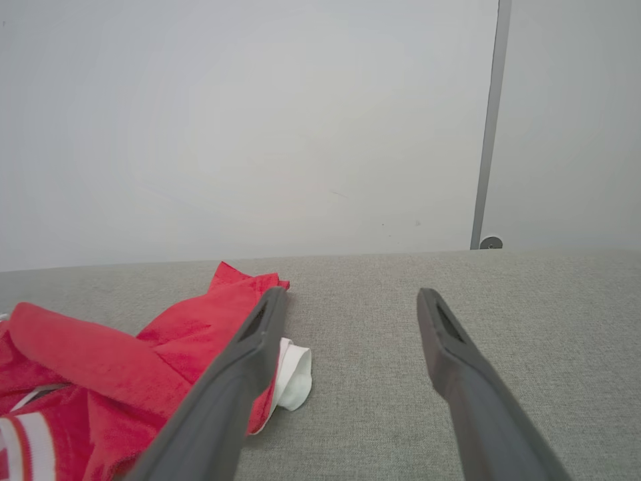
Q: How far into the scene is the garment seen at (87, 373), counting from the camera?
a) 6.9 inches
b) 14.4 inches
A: a)
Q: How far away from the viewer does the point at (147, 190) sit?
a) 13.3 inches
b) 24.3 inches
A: b)
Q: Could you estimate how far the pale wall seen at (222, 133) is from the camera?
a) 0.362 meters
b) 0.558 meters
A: b)
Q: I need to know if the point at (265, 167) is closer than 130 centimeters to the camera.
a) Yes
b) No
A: a)
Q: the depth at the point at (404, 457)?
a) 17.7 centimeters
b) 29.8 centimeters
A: a)
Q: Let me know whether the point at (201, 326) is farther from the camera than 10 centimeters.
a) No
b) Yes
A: b)
